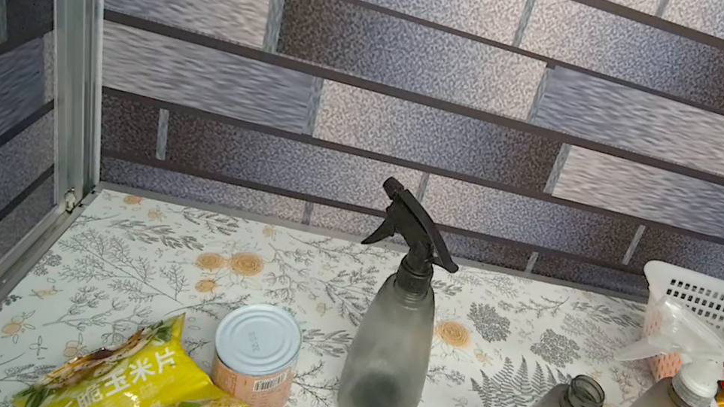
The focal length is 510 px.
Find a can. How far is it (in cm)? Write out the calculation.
Position in the image: (257, 340)
Opposite edges: (215, 354), (294, 369)
Size in pixels = √((294 - 215)² + (369 - 354)²) = 80 px
True size ≈ 6.6 cm
Distance from the camera = focal length × true size / size in pixels = 510 × 6.6 / 80 = 42.1 cm
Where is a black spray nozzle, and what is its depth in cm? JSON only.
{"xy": [407, 217], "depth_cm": 43.0}
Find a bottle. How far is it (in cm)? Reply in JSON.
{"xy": [387, 359], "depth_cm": 44.1}
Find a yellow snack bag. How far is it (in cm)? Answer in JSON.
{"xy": [91, 405], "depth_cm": 37.2}
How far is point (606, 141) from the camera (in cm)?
73.1
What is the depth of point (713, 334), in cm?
40.6
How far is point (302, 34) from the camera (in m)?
0.63
